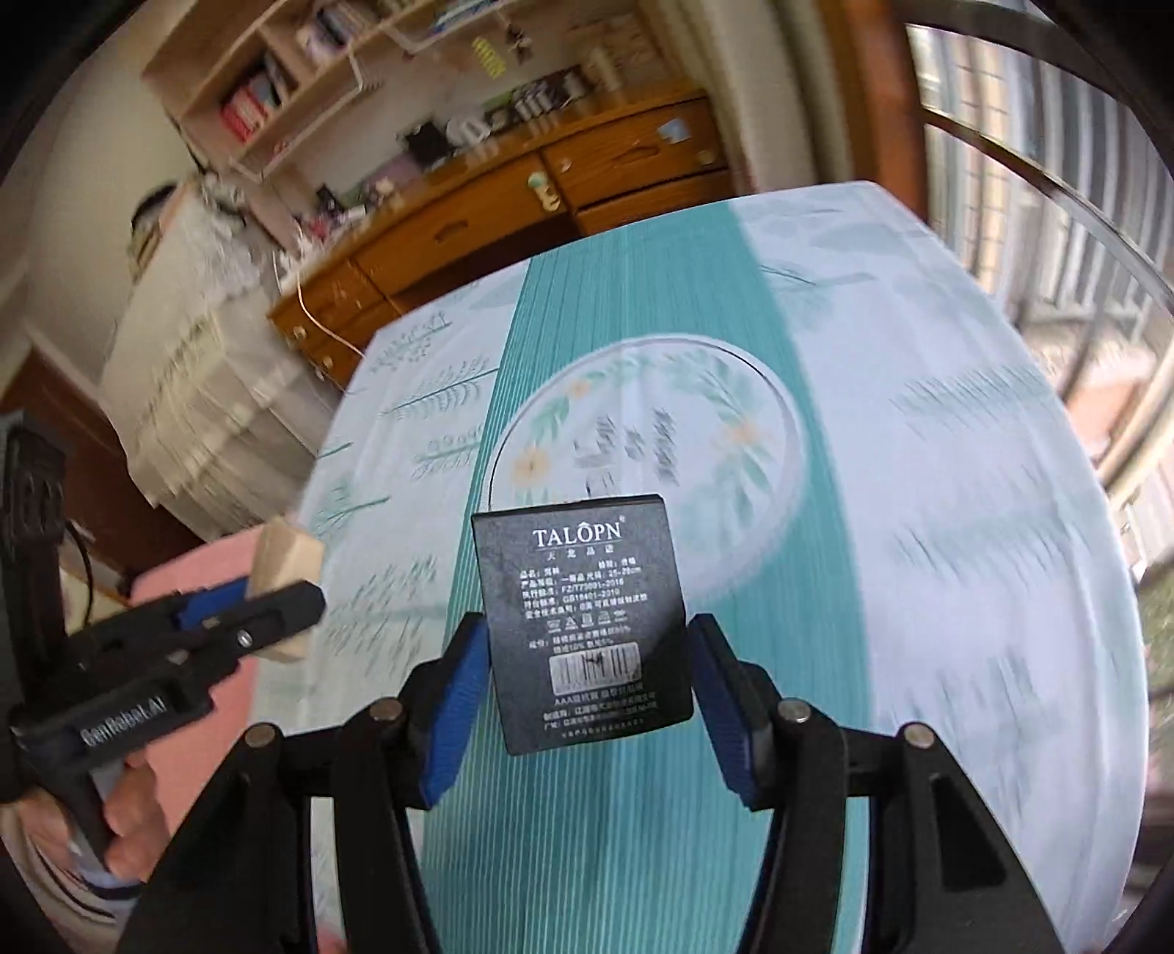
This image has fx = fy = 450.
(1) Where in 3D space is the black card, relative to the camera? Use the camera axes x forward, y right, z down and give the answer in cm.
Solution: (10.9, -0.1, 2.9)
